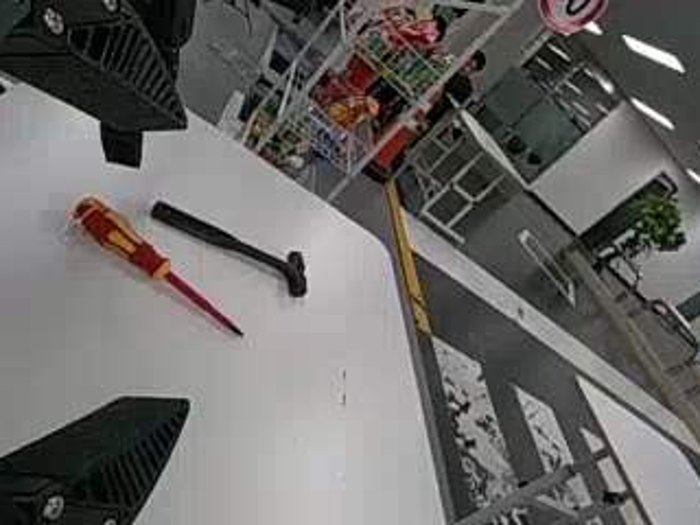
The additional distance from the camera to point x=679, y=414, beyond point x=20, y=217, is 4.9 meters.
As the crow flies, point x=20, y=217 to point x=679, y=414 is 6.7 meters.
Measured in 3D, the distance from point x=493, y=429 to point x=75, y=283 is 2.2 meters.
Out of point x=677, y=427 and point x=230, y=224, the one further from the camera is point x=677, y=427.
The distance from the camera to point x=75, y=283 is 0.4 meters.
